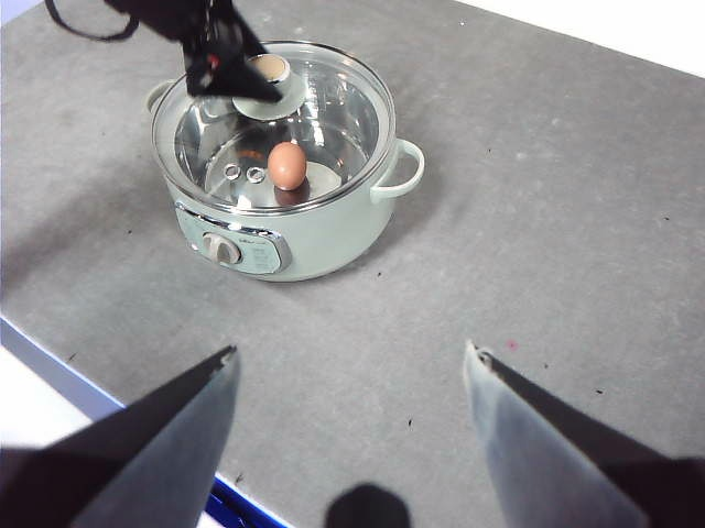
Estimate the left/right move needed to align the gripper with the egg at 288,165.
Left 7.5 cm
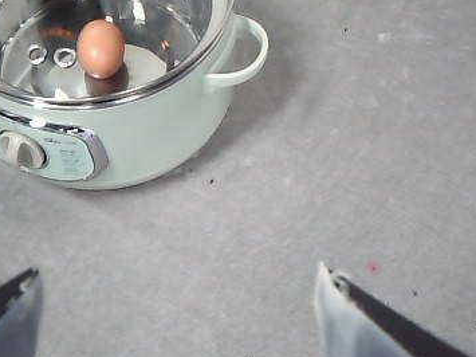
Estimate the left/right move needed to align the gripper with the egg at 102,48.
Left 7.4 cm
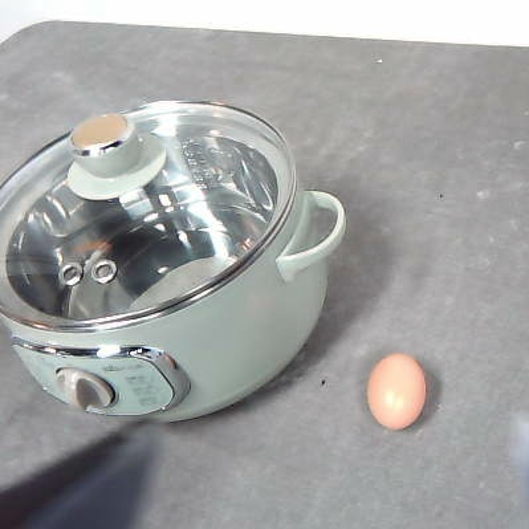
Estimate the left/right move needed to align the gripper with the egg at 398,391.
Right 3.5 cm
